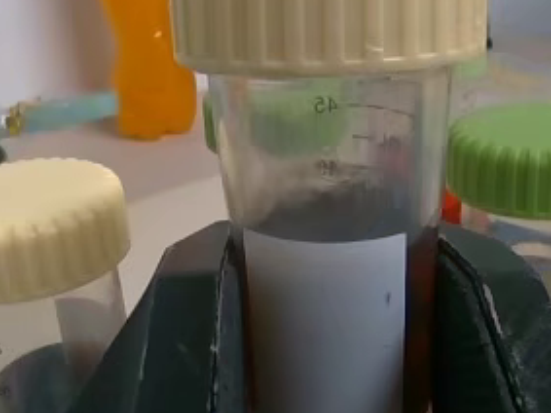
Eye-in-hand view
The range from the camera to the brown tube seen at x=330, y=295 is 3.1 in.
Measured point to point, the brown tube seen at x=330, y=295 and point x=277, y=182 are 0.5 in apart.
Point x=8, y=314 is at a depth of 5.0 in.
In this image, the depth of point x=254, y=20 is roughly 2.7 in.
